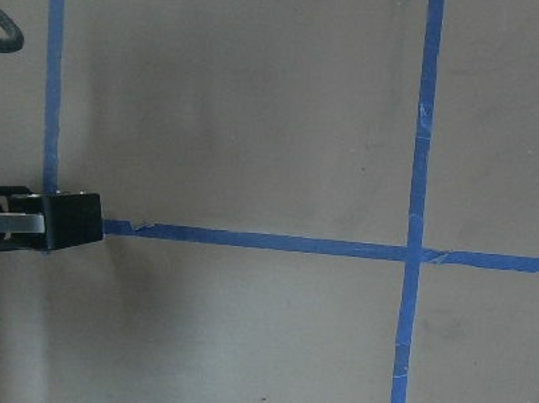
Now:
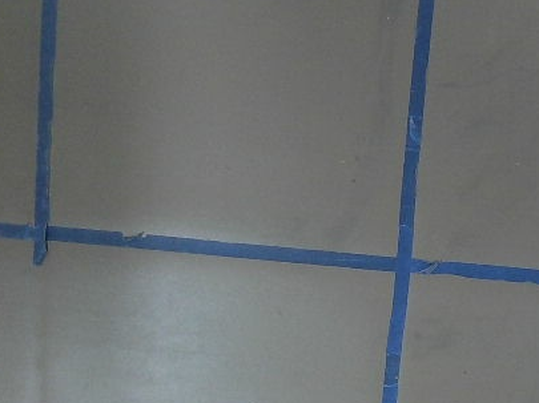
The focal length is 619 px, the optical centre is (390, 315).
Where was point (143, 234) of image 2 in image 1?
[151, 224]
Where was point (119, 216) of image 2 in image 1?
[127, 205]
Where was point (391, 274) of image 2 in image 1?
[401, 264]
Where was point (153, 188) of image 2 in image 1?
[161, 176]
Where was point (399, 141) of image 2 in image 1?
[410, 129]
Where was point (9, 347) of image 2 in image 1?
[18, 337]
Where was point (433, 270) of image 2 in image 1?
[443, 260]
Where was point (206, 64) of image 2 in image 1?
[215, 51]
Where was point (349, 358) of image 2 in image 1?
[358, 348]
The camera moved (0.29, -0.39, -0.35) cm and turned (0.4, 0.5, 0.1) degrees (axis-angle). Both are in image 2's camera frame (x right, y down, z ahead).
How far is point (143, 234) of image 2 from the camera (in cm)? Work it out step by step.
Same point in image 1: (151, 224)
Lens distortion: small
Corrected for the turn = (151, 224) rotated by (-0.4, -0.5, -0.1) degrees = (145, 229)
Disparity in y = 229 - 234 = -5 px, too small to triangulate
Depth by eye ≈ 41.9 cm
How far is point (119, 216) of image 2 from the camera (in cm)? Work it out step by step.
Same point in image 1: (127, 205)
Lens distortion: small
Corrected for the turn = (127, 205) rotated by (-0.4, -0.5, -0.1) degrees = (121, 210)
Disparity in y = 210 - 216 = -6 px, too small to triangulate
Depth by eye ≈ 41.7 cm
